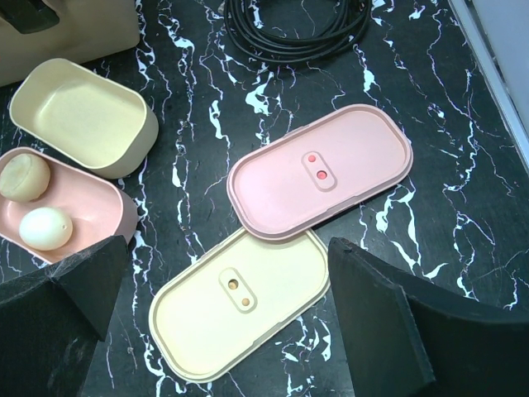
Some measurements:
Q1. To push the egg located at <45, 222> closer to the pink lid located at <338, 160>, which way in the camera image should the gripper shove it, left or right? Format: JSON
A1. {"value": "right"}

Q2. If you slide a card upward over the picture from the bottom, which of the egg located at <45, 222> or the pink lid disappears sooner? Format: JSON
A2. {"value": "the egg"}

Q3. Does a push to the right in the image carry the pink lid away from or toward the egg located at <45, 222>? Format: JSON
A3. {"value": "away from"}

